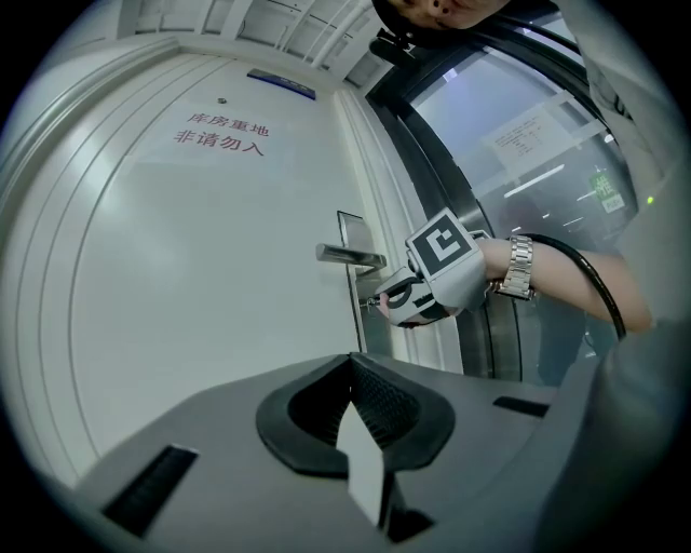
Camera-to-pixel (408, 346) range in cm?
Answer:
30.0 cm
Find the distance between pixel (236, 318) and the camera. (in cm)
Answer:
17.5 cm
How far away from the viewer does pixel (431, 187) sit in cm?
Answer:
58.2 cm
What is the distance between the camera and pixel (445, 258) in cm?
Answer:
12.7 cm
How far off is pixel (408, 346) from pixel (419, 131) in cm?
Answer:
100.8 cm
